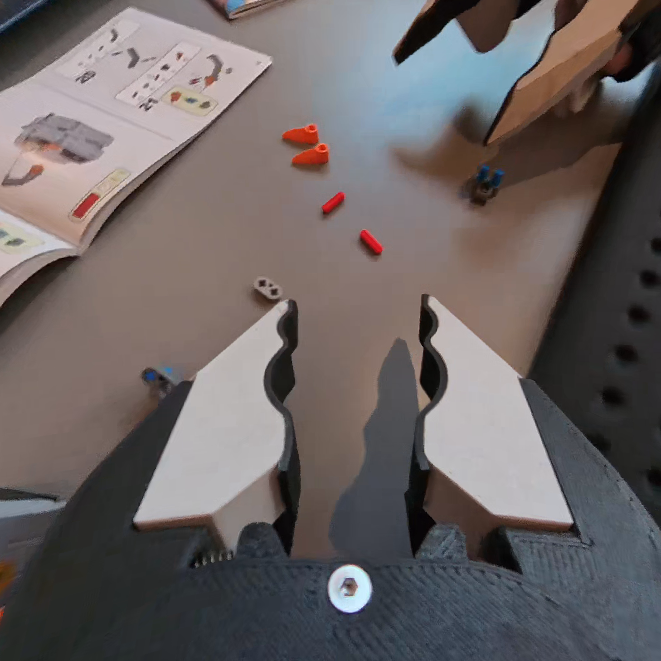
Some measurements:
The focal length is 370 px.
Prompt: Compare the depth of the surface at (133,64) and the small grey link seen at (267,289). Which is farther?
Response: I think the surface at (133,64).

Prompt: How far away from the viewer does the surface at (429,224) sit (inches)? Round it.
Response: I'd say 8 inches.

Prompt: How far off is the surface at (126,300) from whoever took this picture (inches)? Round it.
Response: I'd estimate 8 inches.

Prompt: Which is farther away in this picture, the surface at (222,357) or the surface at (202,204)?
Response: I'd go with the surface at (202,204).

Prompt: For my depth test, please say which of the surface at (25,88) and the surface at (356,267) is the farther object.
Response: The surface at (25,88) is deeper.

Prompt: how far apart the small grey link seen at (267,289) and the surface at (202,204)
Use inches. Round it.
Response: That's roughly 3 inches.

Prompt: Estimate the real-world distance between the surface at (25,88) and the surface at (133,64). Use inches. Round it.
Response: About 3 inches apart.

